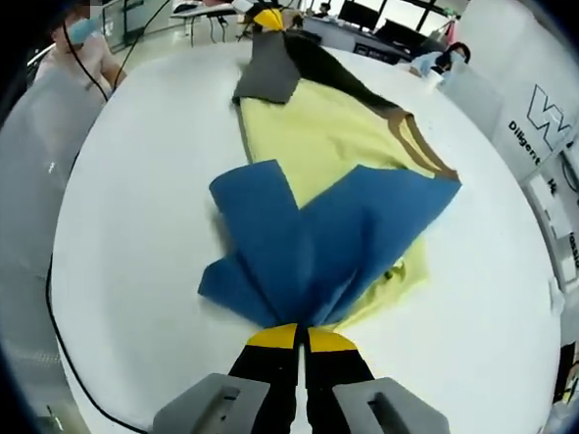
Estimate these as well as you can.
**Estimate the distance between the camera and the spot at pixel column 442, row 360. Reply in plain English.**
I'd estimate 11.1 cm.

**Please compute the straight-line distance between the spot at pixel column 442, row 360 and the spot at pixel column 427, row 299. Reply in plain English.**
Just about 6.3 cm.

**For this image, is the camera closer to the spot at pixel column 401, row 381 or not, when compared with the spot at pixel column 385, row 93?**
Yes

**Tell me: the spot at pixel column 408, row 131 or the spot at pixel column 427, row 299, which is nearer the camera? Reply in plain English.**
The spot at pixel column 427, row 299, it seems.

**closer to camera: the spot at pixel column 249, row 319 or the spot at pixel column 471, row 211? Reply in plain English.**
The spot at pixel column 249, row 319 is in front.

